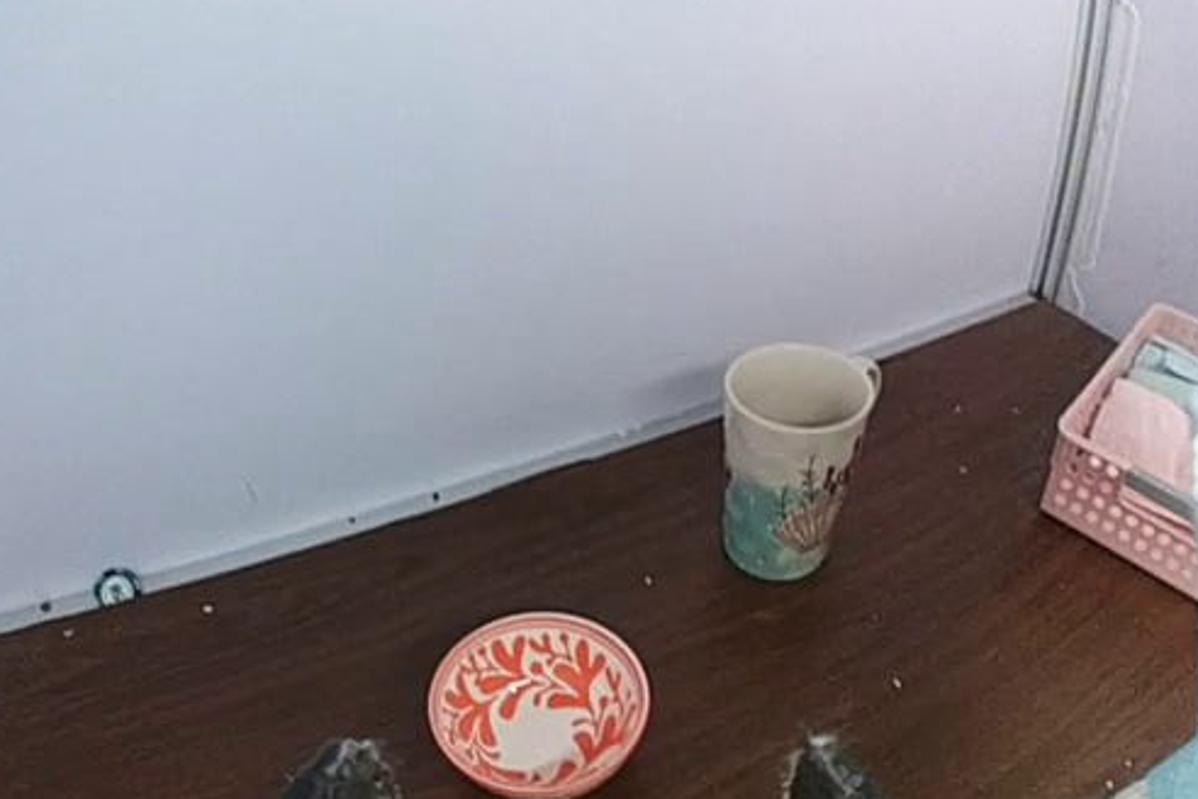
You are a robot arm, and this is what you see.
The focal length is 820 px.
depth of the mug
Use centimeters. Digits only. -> 46.0
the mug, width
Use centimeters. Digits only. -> 7.8
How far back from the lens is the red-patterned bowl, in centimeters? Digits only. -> 44.1
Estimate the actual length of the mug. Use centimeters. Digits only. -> 15.6
